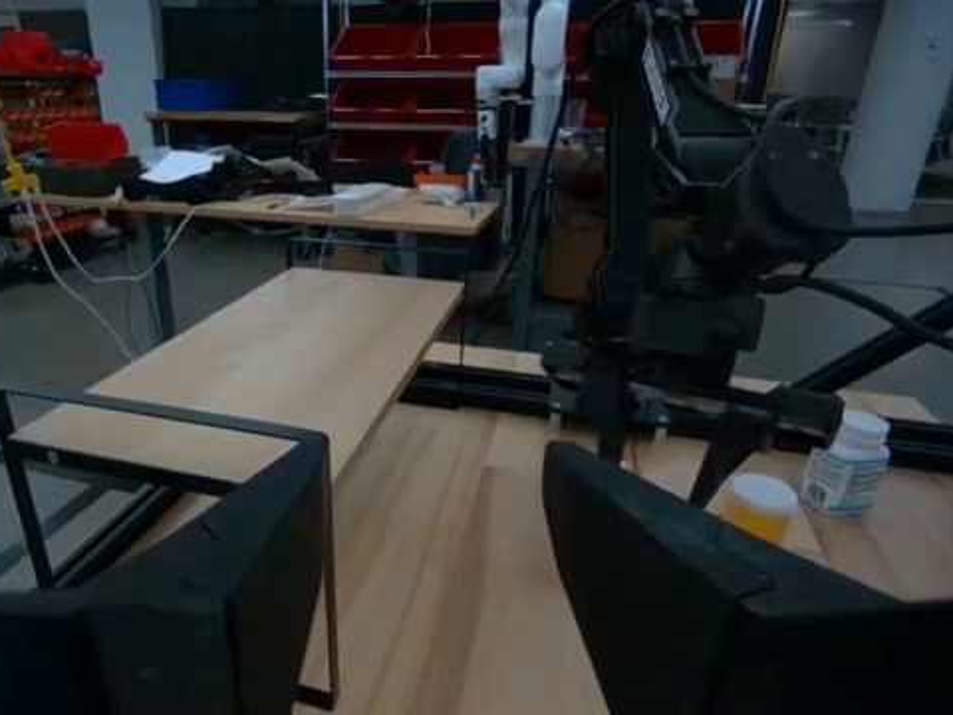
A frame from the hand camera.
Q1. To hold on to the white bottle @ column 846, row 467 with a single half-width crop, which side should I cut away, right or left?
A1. left

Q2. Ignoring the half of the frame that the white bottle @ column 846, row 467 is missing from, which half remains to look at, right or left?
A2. right

